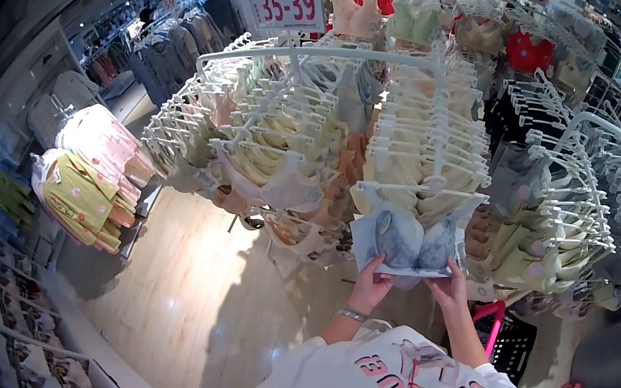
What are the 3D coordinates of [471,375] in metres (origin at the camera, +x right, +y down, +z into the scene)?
(0.225, 0.269, 0.243)

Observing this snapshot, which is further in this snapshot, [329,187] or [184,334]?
[184,334]

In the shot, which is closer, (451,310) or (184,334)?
(451,310)

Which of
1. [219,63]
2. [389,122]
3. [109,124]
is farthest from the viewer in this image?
[109,124]

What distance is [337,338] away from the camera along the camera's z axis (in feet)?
1.49

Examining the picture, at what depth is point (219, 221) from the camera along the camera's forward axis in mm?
1904

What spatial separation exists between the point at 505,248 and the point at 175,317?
1.99m

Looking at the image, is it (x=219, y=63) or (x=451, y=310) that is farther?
(x=219, y=63)

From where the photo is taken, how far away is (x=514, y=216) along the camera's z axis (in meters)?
0.48

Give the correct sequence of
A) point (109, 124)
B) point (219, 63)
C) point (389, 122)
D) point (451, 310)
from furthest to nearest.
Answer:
1. point (109, 124)
2. point (219, 63)
3. point (389, 122)
4. point (451, 310)

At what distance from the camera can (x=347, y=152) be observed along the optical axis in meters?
0.98

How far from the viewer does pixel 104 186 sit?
4.489 ft

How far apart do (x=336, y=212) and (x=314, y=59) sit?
557mm

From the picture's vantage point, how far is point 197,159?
74.4cm

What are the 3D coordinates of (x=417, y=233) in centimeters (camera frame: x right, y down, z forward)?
(21.3, 7.9, 47.3)

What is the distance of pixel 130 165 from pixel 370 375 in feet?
7.42

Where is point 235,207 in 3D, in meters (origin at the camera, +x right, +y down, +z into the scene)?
(-0.330, 0.057, 1.078)

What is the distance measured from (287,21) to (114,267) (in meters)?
2.54

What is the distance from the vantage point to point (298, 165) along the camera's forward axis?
0.55 m

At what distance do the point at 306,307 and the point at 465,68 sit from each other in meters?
1.47

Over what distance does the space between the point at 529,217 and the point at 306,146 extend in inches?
22.31

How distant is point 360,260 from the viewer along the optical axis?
0.54 meters

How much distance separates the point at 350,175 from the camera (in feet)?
3.40
